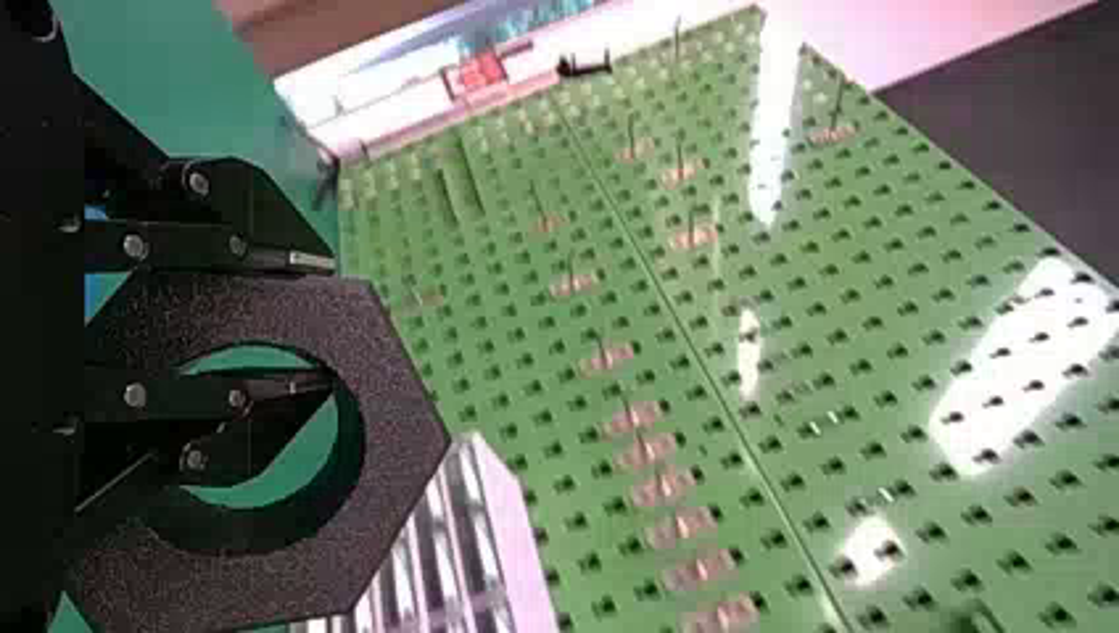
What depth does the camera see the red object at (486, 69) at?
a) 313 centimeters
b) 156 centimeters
b
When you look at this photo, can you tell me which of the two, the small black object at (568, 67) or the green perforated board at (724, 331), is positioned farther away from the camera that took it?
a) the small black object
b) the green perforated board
a
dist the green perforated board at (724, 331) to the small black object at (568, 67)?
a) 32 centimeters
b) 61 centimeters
b
